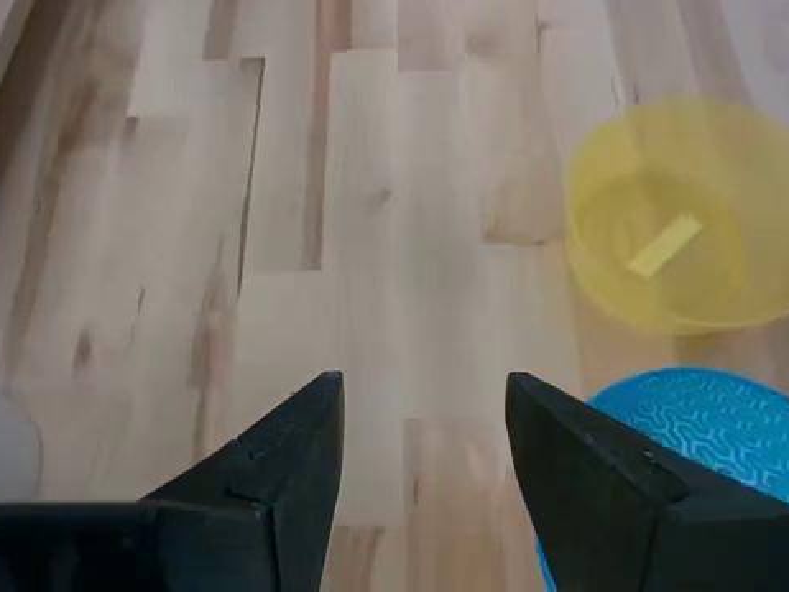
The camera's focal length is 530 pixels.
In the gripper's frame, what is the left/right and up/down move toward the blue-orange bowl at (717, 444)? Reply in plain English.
Translate 11.3 centimeters to the right and 5.9 centimeters down.
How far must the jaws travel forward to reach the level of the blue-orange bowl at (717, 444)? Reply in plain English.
That'd be 6.7 centimeters.
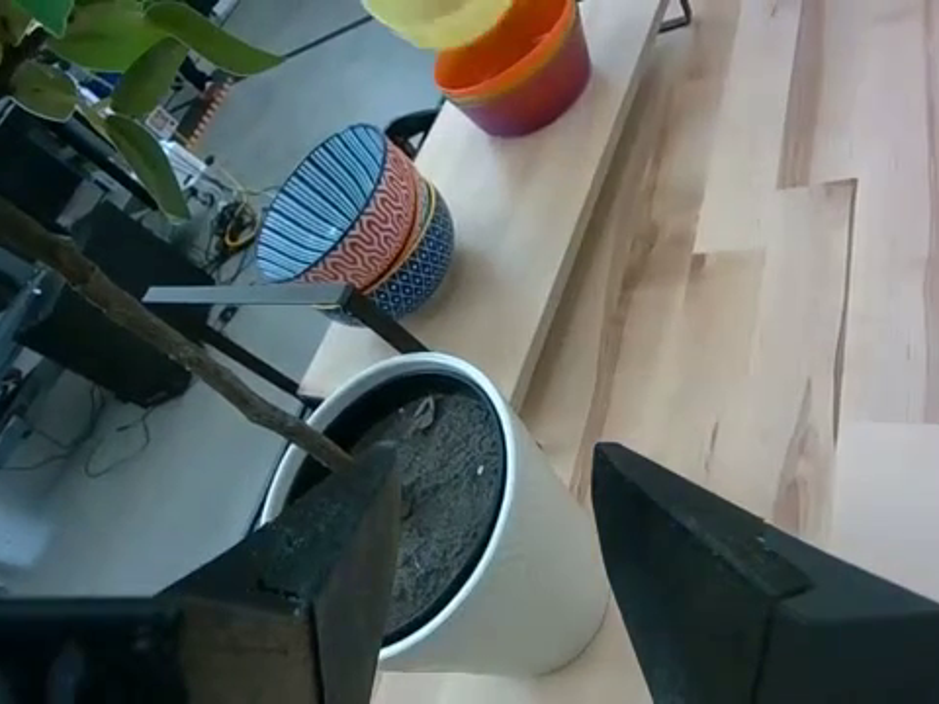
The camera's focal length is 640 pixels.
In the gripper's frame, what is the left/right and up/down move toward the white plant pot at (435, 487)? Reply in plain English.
Translate 1.3 centimeters to the left and 8.9 centimeters down.
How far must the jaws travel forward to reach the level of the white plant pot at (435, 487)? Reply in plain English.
That'd be 13.9 centimeters.
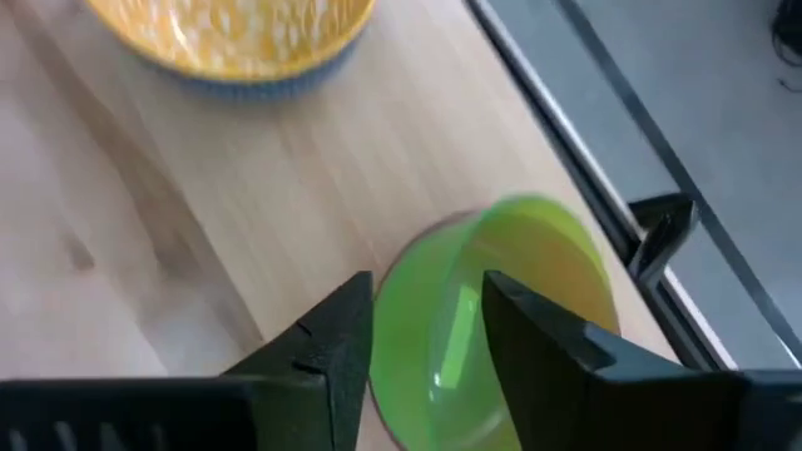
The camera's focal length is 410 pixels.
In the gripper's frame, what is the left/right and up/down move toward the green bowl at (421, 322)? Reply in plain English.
Translate 0.2 centimeters to the left and 3.1 centimeters down.
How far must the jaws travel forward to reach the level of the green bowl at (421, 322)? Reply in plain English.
That'd be 3.4 centimeters.
